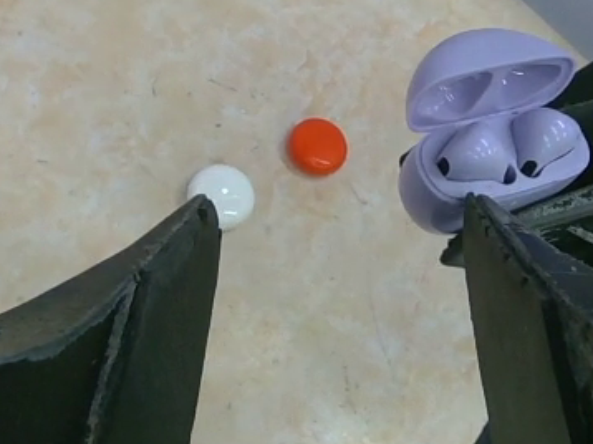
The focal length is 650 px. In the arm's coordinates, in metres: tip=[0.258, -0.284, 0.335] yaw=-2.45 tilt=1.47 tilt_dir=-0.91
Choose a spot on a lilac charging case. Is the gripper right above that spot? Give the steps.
Lilac charging case: pixel (489, 73)
Going straight down, the gripper lands at: (174, 432)
Error right in the picture ≈ 0.027 m
Error up in the picture ≈ 0.027 m
Picture right, in the arm's axes = (cos(yaw), sin(yaw)) = (cos(-2.45), sin(-2.45)) = (-0.770, -0.638)
Picture up, in the arm's axes = (-sin(yaw), cos(yaw)) = (0.638, -0.770)
Move = error right × picture right + error up × picture up = 0.027 × (-0.770, -0.638) + 0.027 × (0.638, -0.770) = (-0.004, -0.038) m
New position = tip + move = (0.258, -0.284) + (-0.004, -0.038) = (0.254, -0.322) m
Distance to move = √((-0.004)² + (-0.038)²) = 0.038 m
Lined up (within 0.02 m)? 0.038 ≥ 0.02, so no
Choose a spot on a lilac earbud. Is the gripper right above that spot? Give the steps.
Lilac earbud: pixel (474, 156)
Going straight down, the gripper lands at: (174, 432)
Error right in the picture ≈ 0.024 m
Error up in the picture ≈ 0.009 m
Picture right, in the arm's axes = (cos(yaw), sin(yaw)) = (cos(-2.45), sin(-2.45)) = (-0.770, -0.638)
Picture up, in the arm's axes = (-sin(yaw), cos(yaw)) = (0.638, -0.770)
Move = error right × picture right + error up × picture up = 0.024 × (-0.770, -0.638) + 0.009 × (0.638, -0.770) = (-0.013, -0.022) m
New position = tip + move = (0.258, -0.284) + (-0.013, -0.022) = (0.245, -0.306) m
Distance to move = √((-0.013)² + (-0.022)²) = 0.026 m
Lined up (within 0.02 m)? 0.026 ≥ 0.02, so no
